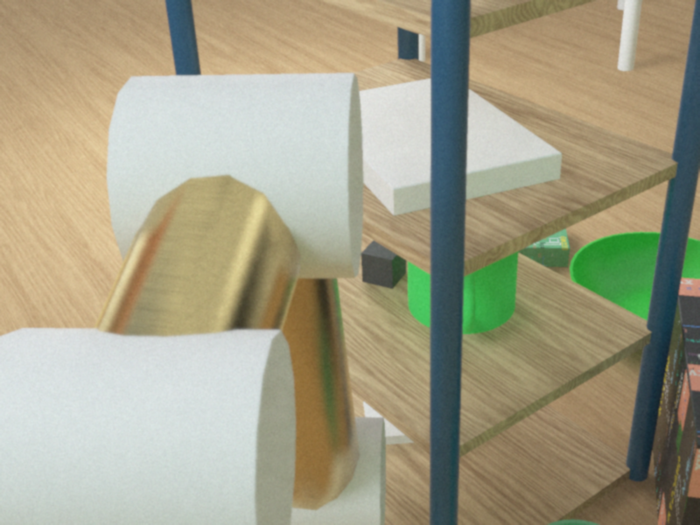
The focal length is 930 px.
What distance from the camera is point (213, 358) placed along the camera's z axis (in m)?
0.270

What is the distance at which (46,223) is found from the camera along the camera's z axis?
1259 millimetres

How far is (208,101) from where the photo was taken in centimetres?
33.2

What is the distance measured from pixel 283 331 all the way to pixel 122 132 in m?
0.114

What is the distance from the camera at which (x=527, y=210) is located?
0.602 m

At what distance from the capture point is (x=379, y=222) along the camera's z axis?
1.955 ft

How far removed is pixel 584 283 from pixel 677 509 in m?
0.396

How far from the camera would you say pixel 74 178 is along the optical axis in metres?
1.379

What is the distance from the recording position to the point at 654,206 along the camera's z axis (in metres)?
1.227

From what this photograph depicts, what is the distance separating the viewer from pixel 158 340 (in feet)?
0.916

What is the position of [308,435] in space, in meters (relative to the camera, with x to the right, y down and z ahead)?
(-0.021, 0.088, 0.471)

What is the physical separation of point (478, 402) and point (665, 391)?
0.211 metres

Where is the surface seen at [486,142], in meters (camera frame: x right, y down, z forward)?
(0.095, -0.084, 0.647)

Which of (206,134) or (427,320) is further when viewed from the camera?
(427,320)

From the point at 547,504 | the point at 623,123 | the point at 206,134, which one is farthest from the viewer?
the point at 623,123

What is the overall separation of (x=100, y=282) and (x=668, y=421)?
2.238 ft

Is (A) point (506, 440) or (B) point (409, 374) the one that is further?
(A) point (506, 440)
